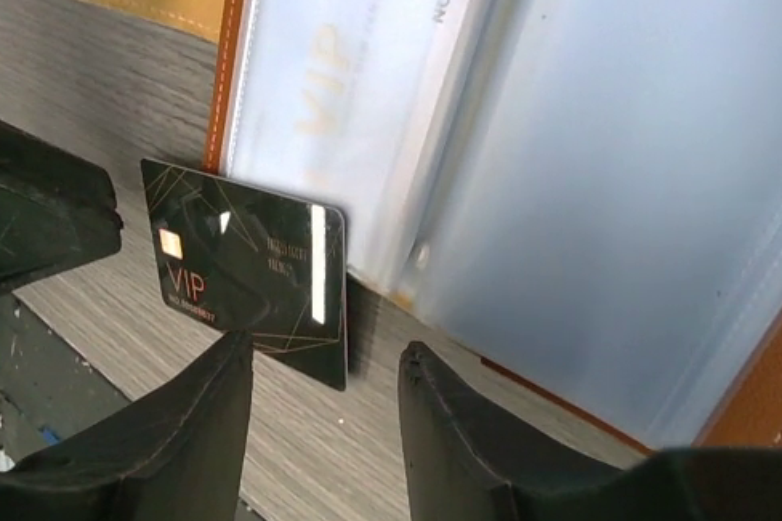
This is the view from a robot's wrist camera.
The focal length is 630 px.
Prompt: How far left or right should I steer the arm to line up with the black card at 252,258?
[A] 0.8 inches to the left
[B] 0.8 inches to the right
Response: A

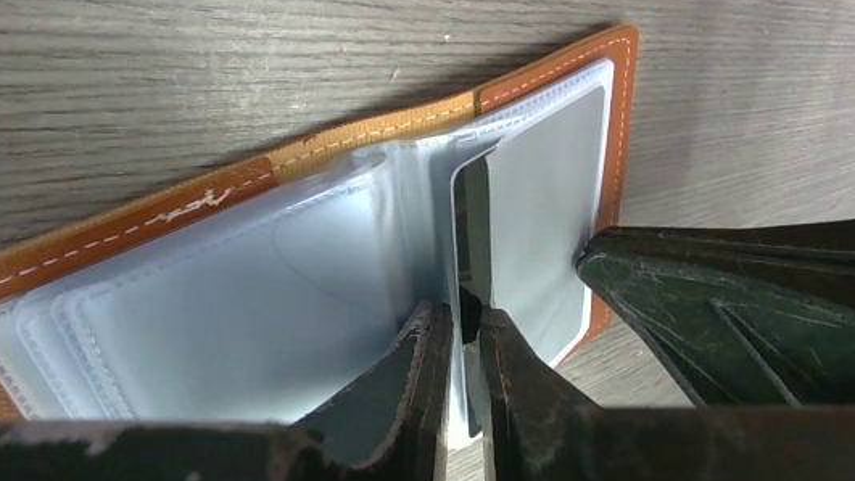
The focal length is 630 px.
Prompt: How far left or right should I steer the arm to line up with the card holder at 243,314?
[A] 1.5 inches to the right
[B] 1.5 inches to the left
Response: B

